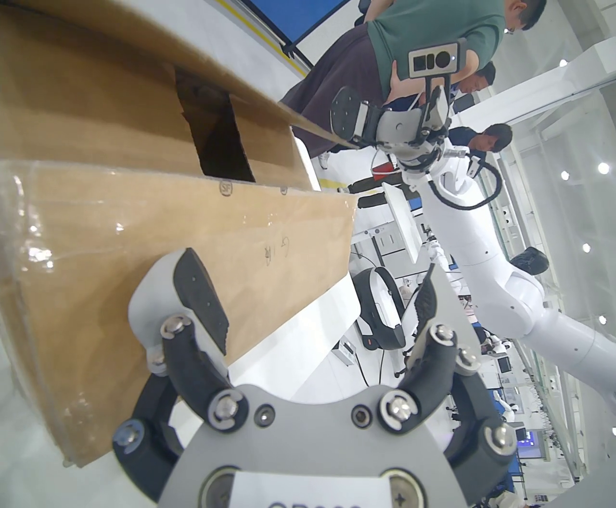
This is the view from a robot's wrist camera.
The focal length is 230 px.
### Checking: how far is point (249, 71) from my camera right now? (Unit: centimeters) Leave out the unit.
177.0

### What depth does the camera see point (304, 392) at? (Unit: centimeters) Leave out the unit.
132.0

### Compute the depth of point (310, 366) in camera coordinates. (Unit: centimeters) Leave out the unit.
46.3

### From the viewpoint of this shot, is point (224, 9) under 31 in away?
no

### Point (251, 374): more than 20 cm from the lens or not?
yes

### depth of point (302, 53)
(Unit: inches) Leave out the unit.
104.6

